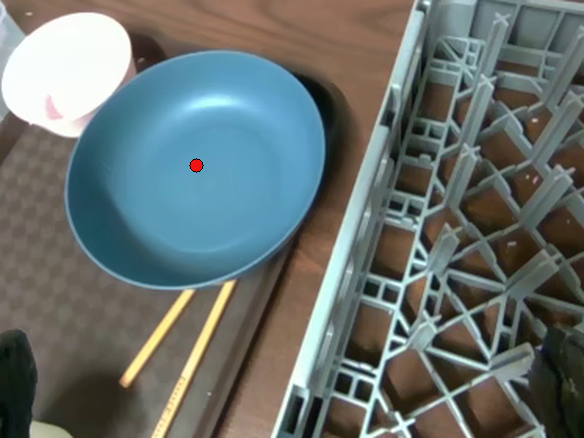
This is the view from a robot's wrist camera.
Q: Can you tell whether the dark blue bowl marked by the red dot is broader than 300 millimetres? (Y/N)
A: N
